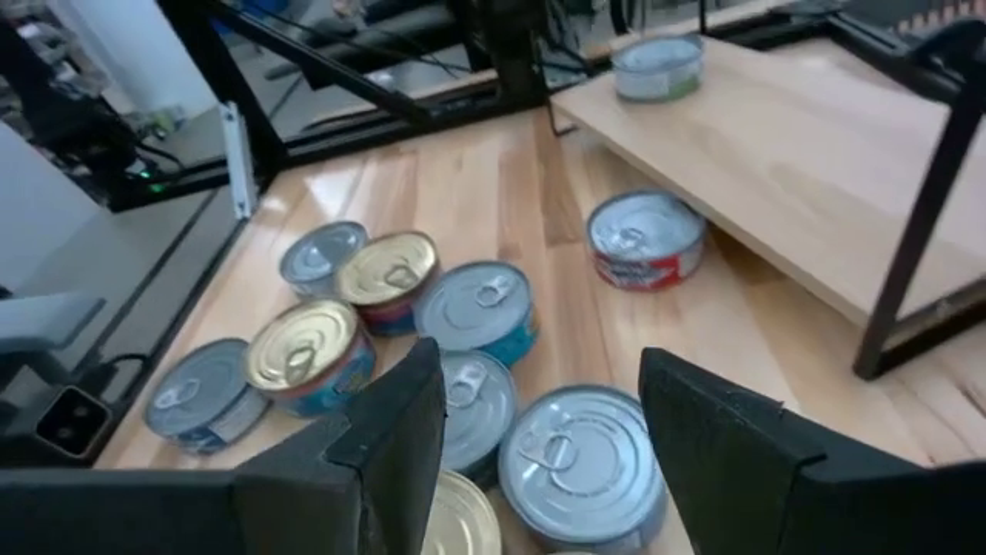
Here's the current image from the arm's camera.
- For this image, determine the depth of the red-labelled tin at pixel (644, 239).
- Around 36.3 cm.
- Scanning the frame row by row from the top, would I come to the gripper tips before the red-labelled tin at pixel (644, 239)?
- No.
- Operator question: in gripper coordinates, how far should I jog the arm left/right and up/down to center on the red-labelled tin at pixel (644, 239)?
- Right: 9.4 cm, then down: 4.3 cm.
